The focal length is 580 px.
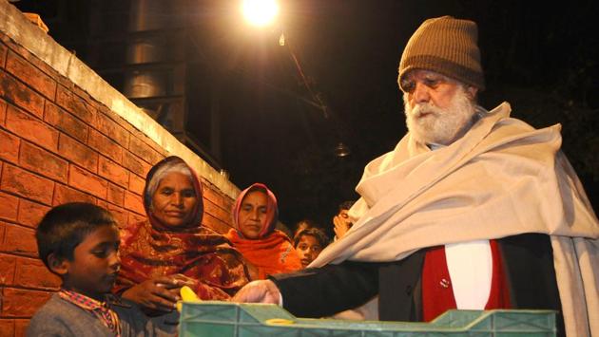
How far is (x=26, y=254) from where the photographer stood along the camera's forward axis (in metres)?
3.39

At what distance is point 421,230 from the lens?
2.33 meters

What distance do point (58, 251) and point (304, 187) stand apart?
47.2 feet

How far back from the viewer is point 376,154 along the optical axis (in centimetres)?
1520

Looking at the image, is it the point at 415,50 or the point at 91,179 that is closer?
the point at 415,50

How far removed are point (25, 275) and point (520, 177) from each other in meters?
2.74

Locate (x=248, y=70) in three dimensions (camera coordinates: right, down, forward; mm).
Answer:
(-1088, -2095, 12508)

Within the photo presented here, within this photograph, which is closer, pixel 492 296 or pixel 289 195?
pixel 492 296

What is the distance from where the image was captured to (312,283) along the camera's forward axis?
225 cm

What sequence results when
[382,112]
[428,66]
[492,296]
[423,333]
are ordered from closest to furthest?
[423,333], [492,296], [428,66], [382,112]

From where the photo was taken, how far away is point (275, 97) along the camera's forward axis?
53.1 ft

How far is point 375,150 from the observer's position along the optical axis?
49.8 ft

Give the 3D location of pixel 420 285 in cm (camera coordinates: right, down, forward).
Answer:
(47, 46, 229)

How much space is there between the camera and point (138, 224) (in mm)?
3938

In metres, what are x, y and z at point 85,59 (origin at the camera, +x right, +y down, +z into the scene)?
(-3.30, -1.68, 9.00)

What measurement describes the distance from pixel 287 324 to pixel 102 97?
3845 millimetres

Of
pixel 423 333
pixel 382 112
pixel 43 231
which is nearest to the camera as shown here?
pixel 423 333

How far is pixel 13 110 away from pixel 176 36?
18.4 ft

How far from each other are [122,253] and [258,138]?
575 inches

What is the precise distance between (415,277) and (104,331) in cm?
159

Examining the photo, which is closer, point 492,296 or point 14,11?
point 492,296

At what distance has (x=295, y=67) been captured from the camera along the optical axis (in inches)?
467

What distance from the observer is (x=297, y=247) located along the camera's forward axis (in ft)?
22.7
